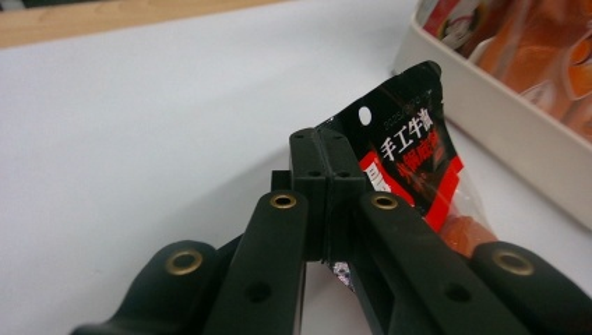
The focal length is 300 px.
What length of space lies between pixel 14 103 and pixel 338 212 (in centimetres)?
19.2

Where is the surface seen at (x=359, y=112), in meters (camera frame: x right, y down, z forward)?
(0.027, -0.023, 0.126)

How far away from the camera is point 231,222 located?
0.157 m

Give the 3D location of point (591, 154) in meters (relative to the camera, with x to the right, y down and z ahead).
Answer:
(0.184, -0.009, 0.188)

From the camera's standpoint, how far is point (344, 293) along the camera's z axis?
14.6 cm

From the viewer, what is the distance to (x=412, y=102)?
13.9cm

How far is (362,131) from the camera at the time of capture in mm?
127

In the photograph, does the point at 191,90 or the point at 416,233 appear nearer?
the point at 416,233

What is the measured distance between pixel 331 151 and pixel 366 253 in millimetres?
37

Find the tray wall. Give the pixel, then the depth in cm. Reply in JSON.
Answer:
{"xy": [504, 117], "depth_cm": 21.6}

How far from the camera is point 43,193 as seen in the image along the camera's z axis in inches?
5.60

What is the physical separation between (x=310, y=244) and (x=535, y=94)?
22.6cm

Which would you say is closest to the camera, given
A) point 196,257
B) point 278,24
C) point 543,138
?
point 196,257

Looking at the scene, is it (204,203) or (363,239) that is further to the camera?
(204,203)

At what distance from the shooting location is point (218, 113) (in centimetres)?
20.0

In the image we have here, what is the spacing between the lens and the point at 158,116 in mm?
186

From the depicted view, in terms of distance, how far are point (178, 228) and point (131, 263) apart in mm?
24

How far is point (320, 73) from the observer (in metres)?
0.256
